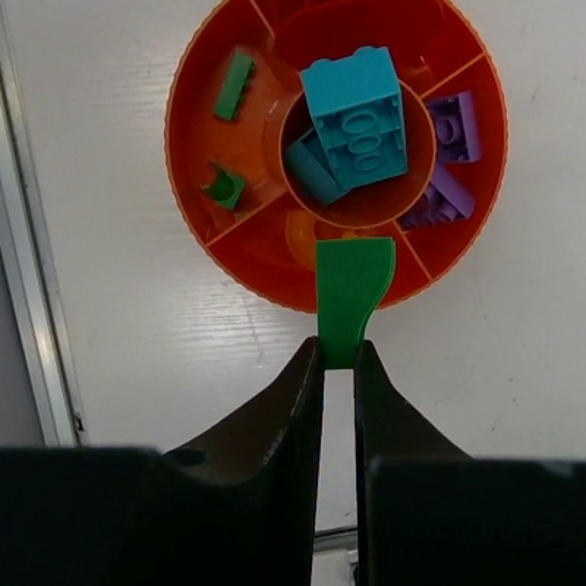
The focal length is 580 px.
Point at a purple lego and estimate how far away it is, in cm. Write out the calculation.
Position in the image: (454, 113)
Edges: (448, 97), (461, 161)
Apparent span = √((461 − 448)² + (161 − 97)²) = 65 px
Physical span ≈ 3.0 cm
Depth = focal length × physical span / apparent span = 580 × 3.0 / 65 = 26.8 cm
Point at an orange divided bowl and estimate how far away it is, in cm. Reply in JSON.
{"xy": [262, 240], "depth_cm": 28.4}
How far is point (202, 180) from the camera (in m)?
0.266
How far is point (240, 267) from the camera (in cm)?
25.5
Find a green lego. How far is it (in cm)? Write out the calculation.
Position in the image: (242, 65)
Edges: (221, 118), (246, 54)
Apparent span = √((246 − 221)² + (118 − 54)²) = 69 px
Physical span ≈ 3.2 cm
Depth = focal length × physical span / apparent span = 580 × 3.2 / 69 = 26.9 cm
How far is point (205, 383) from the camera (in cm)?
34.9
